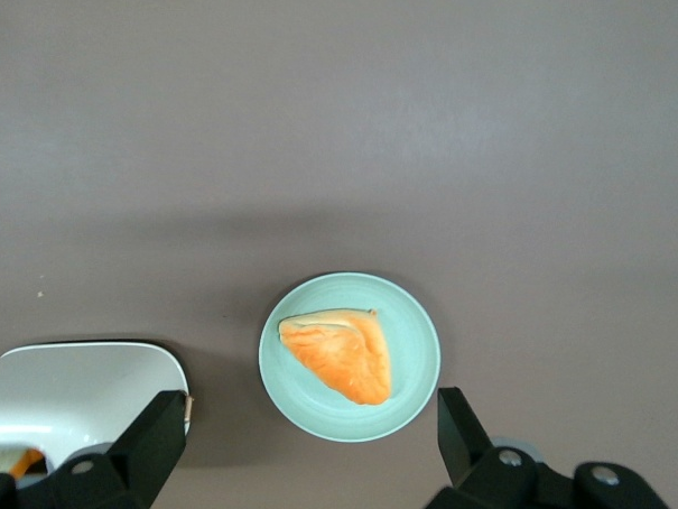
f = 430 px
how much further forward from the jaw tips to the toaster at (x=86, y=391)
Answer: Around 223 millimetres forward.
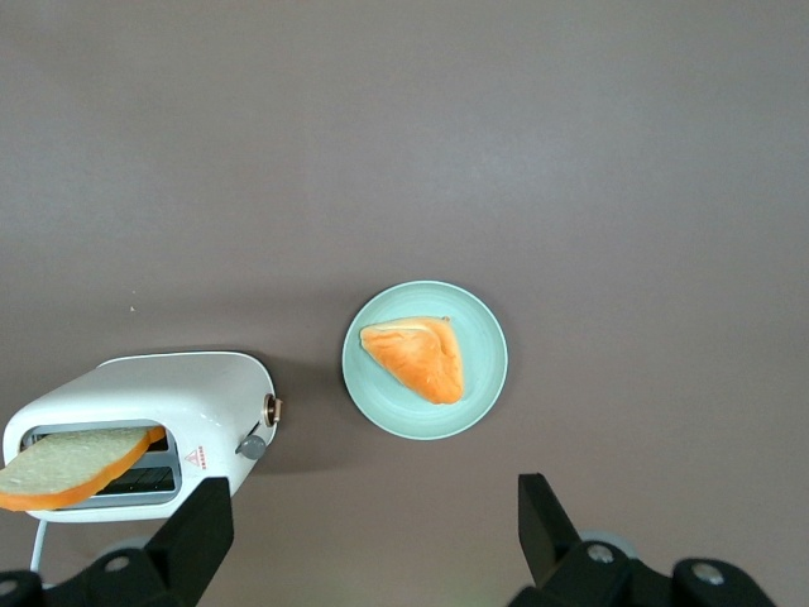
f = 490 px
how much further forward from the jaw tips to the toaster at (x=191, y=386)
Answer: Around 325 millimetres forward.
